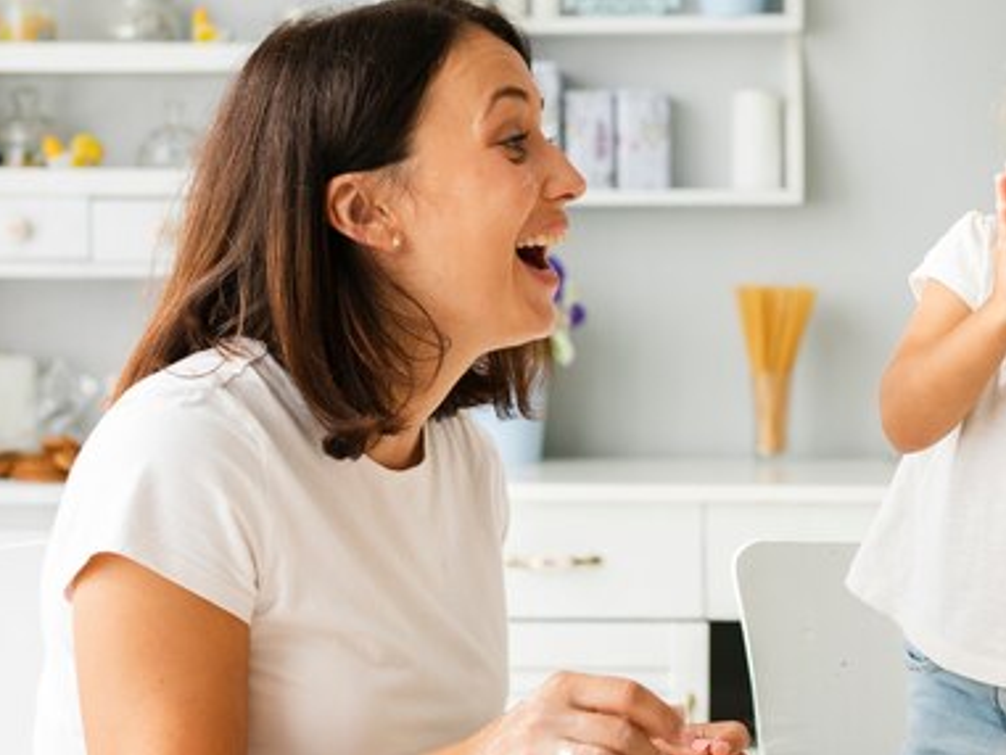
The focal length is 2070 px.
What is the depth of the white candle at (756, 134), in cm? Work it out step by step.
Edges: (757, 88), (756, 193)
True span ≈ 17.9 cm
Span in pixels = √((757 − 756)² + (193 − 88)²) = 105 px
Distance = focal length × true span / span in pixels = 2070 × 17.9 / 105 = 352.9 cm
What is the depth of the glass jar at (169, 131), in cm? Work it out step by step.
Edges: (182, 102), (152, 167)
True span ≈ 12.2 cm
Span in pixels = √((182 − 152)² + (167 − 102)²) = 72 px
Distance = focal length × true span / span in pixels = 2070 × 12.2 / 72 = 350.8 cm
